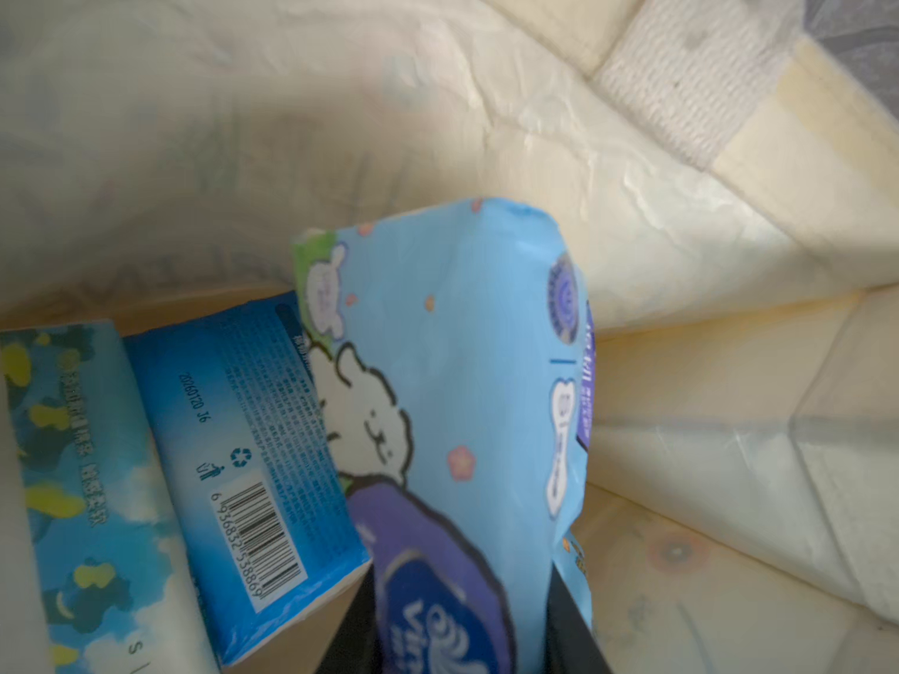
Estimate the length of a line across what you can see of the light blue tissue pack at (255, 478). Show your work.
Physical span ≈ 12.3 cm
Endpoints: (209, 316), (296, 617)
Apparent span = sqrt((296 - 209)^2 + (617 - 316)^2) = 313 px
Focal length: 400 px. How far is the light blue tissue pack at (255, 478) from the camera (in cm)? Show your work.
Depth = focal length * physical span / apparent span = 400 * 12.3 / 313 = 15.7 cm
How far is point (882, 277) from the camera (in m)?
0.105
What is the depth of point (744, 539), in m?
0.131
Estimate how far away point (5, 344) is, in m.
0.130
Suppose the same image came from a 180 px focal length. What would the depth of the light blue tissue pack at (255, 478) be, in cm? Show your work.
Depth = focal length * physical span / apparent span = 180 * 12.3 / 313 = 7.1 cm
